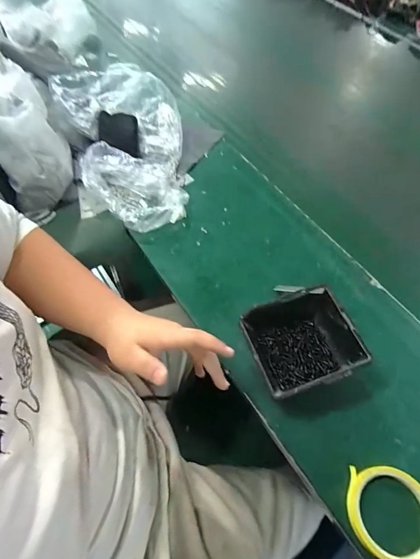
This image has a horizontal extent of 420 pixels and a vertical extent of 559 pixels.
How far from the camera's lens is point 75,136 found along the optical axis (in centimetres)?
64.1

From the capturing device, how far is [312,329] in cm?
47.7

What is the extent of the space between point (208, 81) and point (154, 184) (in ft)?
2.238

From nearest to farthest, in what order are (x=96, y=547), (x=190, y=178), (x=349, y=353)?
(x=96, y=547) → (x=349, y=353) → (x=190, y=178)

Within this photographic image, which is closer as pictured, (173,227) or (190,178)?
(173,227)

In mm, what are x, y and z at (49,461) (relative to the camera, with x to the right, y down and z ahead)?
(-134, 152, 279)

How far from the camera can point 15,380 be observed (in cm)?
28.8

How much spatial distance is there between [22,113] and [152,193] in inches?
8.95

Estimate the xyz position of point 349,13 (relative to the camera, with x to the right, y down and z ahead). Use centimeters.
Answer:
(51.6, -98.8, 124.0)

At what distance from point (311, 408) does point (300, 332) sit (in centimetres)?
10.0

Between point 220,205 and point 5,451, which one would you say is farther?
point 220,205

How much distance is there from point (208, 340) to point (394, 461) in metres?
0.276

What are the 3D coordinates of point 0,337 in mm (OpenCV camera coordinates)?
(-179, 49, 285)

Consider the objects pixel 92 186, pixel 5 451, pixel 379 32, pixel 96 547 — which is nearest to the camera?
pixel 5 451

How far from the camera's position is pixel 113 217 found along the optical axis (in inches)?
22.05

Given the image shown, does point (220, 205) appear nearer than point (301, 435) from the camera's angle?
No

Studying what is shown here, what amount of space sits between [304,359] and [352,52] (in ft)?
4.022

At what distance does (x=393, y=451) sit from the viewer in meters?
0.410

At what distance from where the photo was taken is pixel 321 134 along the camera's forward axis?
1518 millimetres

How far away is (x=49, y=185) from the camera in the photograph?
53.4cm

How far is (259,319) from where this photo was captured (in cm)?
47.4

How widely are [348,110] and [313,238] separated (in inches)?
37.32

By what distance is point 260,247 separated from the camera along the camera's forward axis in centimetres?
56.0
